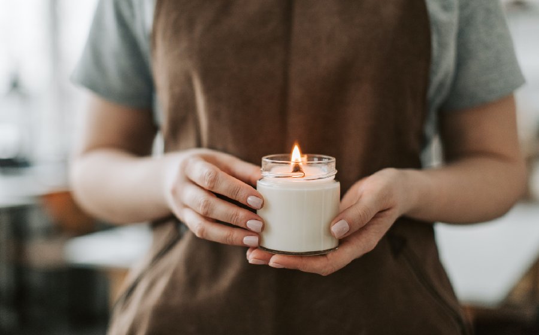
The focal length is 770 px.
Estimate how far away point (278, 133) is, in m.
0.765
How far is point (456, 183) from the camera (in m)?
0.779
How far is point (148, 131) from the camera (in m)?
0.914
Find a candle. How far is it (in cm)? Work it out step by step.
Location: (298, 203)
Endpoints: (298, 147), (298, 253)
Span in pixels = 253 − 147 = 106 px
Physical span ≈ 9.3 cm
Depth = focal length × physical span / span in pixels = 770 × 9.3 / 106 = 67.6 cm
